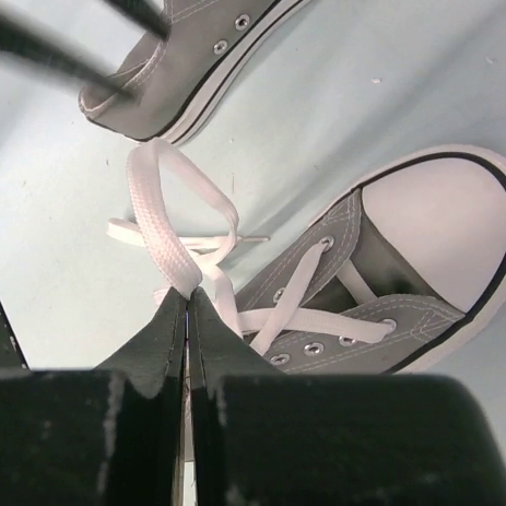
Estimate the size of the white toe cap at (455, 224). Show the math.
Physical size ≈ 5.7 cm
Endpoints: (403, 168), (496, 267)
Size in the image = sqrt((496 - 403)^2 + (267 - 168)^2) = 136 px
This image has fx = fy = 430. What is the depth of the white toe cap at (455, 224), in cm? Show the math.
Depth = focal length * physical size / size in the image = 430 * 5.7 / 136 = 18.0 cm
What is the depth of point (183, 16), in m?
0.231
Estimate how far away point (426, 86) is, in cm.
22.2
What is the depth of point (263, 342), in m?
0.196
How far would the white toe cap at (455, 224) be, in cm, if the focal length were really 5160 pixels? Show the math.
Depth = focal length * physical size / size in the image = 5160 * 5.7 / 136 = 216.3 cm
